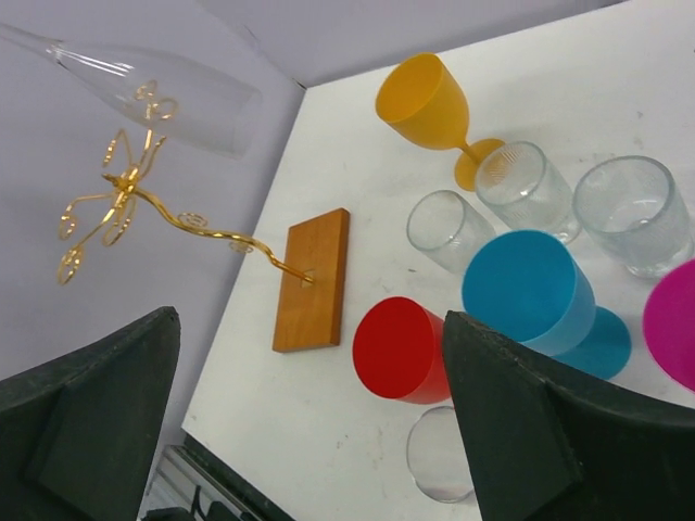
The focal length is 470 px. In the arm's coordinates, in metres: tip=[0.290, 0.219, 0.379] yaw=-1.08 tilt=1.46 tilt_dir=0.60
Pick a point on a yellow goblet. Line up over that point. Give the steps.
Yellow goblet: at (422, 107)
Going straight down, the gripper lands at: (636, 453)
Offset right in the picture ≈ -0.050 m
Offset up in the picture ≈ 0.308 m
Picture right, in the arm's axes = (cos(yaw), sin(yaw)) = (cos(-1.08), sin(-1.08)) = (0.471, -0.882)
Picture up, in the arm's axes = (-sin(yaw), cos(yaw)) = (0.882, 0.471)
Move = offset right × picture right + offset up × picture up = -0.050 × (0.471, -0.882) + 0.308 × (0.882, 0.471) = (0.248, 0.189) m
Goal = tip + move = (0.290, 0.219) + (0.248, 0.189) = (0.538, 0.408) m
Length of the move = √(0.248² + 0.189²) = 0.312 m
Already lined up (within 0.02 m)? 0.312 ≥ 0.02, so no
